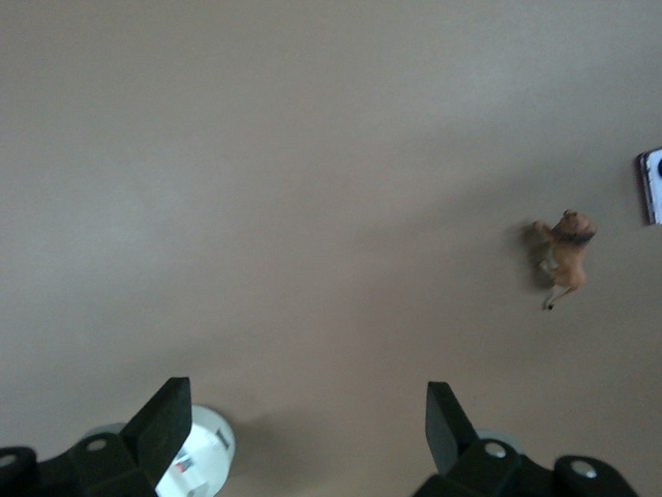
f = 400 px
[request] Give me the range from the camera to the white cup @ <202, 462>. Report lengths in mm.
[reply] 483 mm
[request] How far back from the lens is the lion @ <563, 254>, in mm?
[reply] 441 mm
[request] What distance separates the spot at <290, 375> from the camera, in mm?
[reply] 500 mm
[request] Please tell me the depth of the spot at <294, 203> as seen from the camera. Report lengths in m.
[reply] 0.460 m
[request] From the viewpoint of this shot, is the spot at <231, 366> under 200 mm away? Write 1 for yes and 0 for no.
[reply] 0
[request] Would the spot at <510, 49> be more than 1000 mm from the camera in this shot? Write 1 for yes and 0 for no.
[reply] 0
